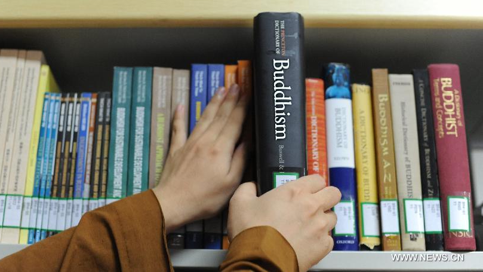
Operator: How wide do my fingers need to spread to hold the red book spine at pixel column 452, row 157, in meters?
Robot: 0.034 meters, roughly.
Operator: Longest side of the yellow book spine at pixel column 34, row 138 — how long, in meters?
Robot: Somewhere around 0.229 meters.
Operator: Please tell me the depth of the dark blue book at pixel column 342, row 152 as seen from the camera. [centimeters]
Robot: That's 95.9 centimeters.
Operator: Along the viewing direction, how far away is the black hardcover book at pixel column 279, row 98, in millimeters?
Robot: About 933 millimeters.
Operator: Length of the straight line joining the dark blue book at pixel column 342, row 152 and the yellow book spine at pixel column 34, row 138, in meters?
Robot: Around 0.382 meters.
